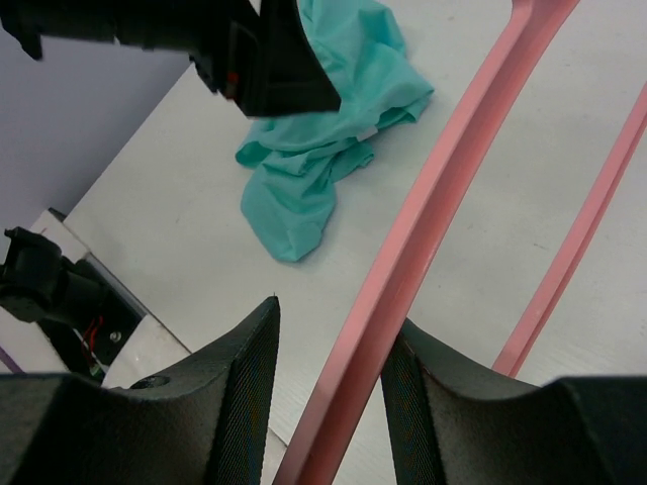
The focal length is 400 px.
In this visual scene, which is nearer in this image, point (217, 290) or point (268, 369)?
point (268, 369)

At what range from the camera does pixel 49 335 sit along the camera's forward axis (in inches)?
22.46

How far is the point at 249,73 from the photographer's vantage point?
0.867ft

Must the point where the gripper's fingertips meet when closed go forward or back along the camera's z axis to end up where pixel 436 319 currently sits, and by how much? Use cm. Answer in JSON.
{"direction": "forward", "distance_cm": 21.4}

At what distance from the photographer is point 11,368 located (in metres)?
0.564

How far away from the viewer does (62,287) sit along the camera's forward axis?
0.493m

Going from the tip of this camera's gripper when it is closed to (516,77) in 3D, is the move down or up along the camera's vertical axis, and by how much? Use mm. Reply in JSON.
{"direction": "up", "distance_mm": 70}

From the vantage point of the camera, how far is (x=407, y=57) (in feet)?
1.734

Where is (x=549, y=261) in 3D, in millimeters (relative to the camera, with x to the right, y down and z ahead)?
(190, 11, 345)

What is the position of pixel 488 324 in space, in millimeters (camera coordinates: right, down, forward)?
(136, 66, 343)

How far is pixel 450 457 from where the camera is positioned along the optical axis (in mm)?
64

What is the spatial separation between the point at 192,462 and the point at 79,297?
1.800ft

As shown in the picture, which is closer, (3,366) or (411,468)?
(411,468)

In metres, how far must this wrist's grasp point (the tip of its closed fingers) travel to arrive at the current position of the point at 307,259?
0.302

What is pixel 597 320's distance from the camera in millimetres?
311

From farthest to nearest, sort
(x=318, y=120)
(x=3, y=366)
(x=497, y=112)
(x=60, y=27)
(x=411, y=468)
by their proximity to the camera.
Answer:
(x=3, y=366), (x=318, y=120), (x=60, y=27), (x=497, y=112), (x=411, y=468)

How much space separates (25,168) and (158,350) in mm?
460

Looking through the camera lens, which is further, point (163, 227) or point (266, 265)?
point (163, 227)

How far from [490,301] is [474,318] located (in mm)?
21

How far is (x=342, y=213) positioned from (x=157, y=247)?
11.24 inches

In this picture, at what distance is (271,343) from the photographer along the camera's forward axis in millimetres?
132

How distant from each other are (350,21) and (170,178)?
0.355 meters

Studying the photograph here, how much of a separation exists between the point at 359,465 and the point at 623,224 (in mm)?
303

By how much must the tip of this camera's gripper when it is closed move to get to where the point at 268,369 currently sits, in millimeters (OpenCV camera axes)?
(-19, 21, -22)

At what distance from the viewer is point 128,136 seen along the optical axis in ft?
2.555

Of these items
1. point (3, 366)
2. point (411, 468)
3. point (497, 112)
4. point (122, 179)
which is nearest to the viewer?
point (411, 468)

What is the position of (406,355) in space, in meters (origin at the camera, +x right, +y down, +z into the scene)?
(0.019, 0.027, 0.099)
